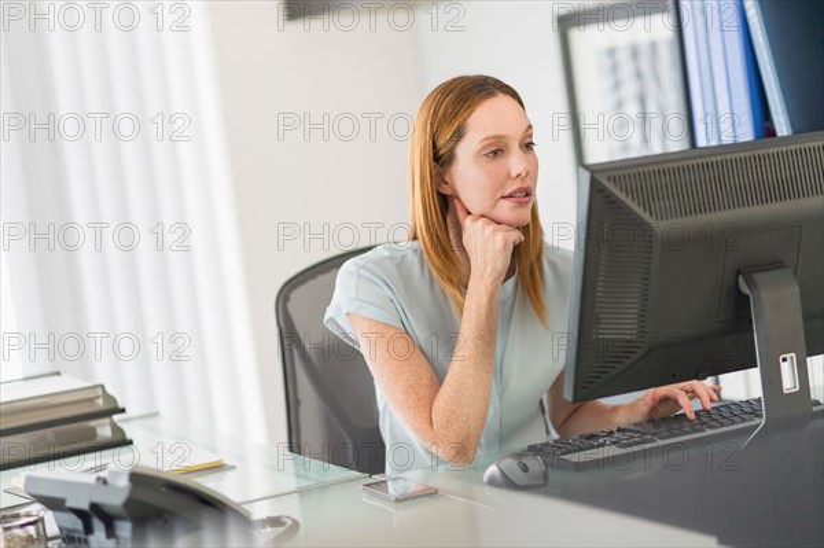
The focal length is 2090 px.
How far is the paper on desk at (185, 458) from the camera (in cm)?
277.7
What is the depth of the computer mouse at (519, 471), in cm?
238.5
